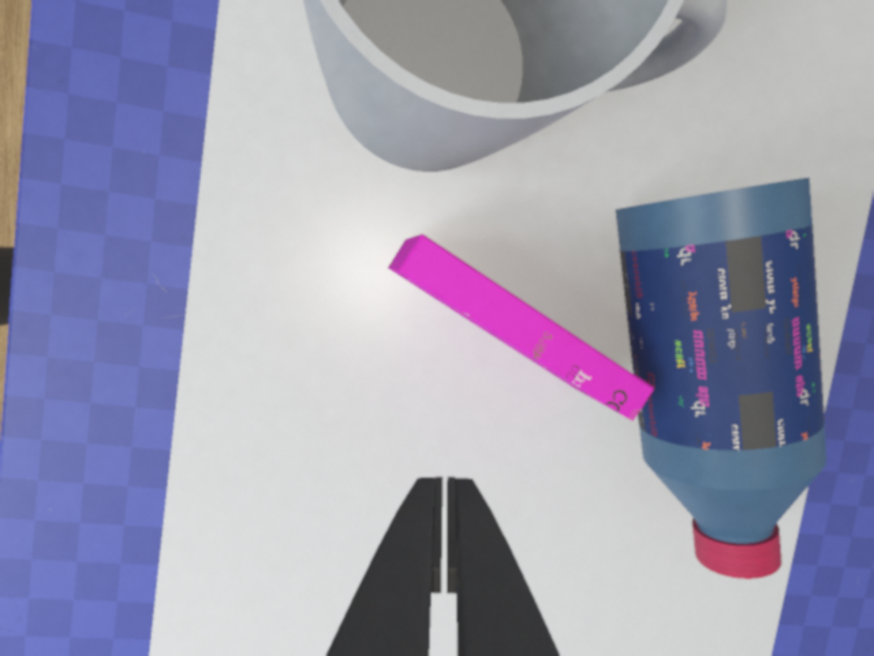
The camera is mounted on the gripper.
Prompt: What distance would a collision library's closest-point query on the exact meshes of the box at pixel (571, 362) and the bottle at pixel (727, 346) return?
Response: ~0.2 inches

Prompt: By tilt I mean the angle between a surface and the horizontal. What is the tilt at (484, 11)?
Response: ~0 deg

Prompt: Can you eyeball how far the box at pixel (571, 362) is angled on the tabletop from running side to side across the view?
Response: ~33 deg

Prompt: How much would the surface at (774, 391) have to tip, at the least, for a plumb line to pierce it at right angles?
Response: ~7 deg

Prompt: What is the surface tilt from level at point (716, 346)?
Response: ~37 deg

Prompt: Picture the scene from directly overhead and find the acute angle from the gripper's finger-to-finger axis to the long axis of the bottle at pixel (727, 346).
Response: ~80 deg

